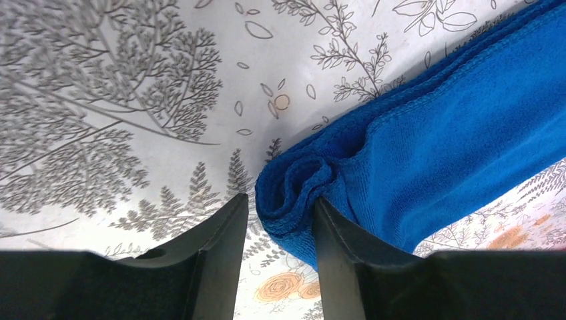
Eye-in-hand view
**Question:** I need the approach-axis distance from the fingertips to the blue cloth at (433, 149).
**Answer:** Something like 0.030 m.

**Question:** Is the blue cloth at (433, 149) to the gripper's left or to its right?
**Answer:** It's right for the blue cloth at (433, 149).

